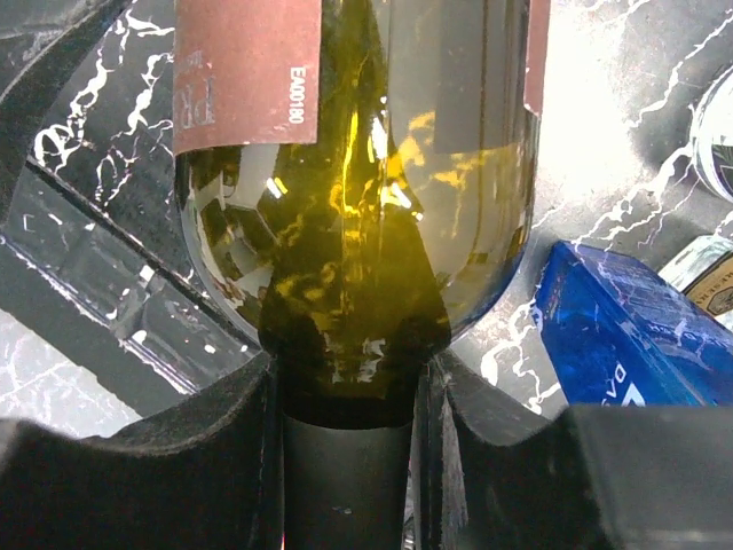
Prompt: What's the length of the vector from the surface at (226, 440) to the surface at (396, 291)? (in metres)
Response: 0.042m

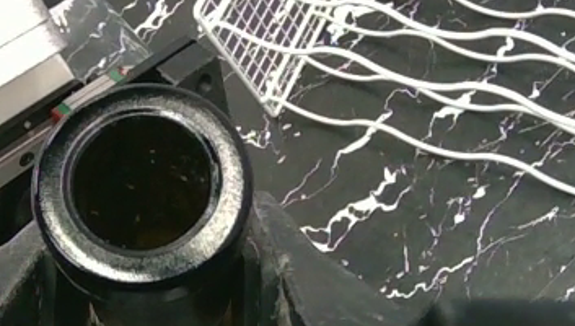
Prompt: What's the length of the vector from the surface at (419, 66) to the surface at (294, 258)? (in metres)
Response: 0.466m

